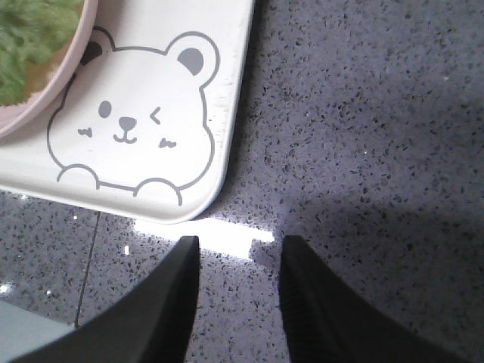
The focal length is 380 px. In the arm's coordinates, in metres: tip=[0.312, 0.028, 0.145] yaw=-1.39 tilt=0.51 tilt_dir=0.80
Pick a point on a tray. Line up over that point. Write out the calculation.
Tray: at (131, 143)
Going straight down, the gripper lands at: (287, 233)
Error right in the image ≈ -0.095 m
Error up in the image ≈ 0.049 m
Image right, in the arm's axes = (cos(yaw), sin(yaw)) = (cos(-1.39), sin(-1.39)) = (0.180, -0.984)
Image up, in the arm's axes = (-sin(yaw), cos(yaw)) = (0.984, 0.180)
Move = error right · image right + error up · image up = -0.095 · (0.180, -0.984) + 0.049 · (0.984, 0.180) = (0.031, 0.102) m
Goal = tip + move = (0.312, 0.028) + (0.031, 0.102) = (0.343, 0.130) m
Distance to move = √(0.031² + 0.102²) = 0.107 m
Already lined up (within 0.02 m)? 0.107 ≥ 0.02, so no
